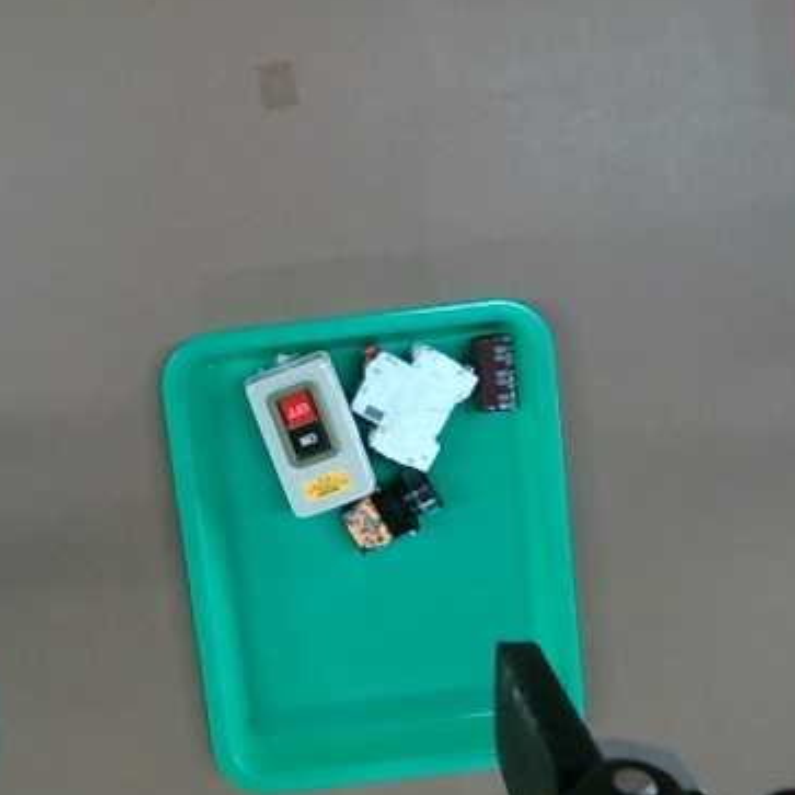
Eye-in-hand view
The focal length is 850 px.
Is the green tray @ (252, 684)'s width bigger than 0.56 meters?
Nope
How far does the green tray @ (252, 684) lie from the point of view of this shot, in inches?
24.5 inches
